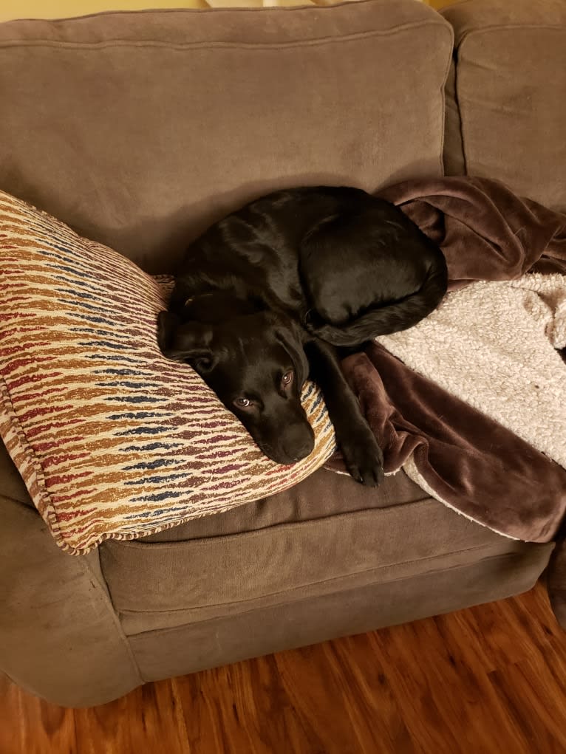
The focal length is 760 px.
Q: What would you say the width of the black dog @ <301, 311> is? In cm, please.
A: 46.5 cm.
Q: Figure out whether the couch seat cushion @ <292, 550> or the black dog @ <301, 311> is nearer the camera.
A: The couch seat cushion.
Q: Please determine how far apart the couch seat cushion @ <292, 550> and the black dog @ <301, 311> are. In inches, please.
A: 19.7 in.
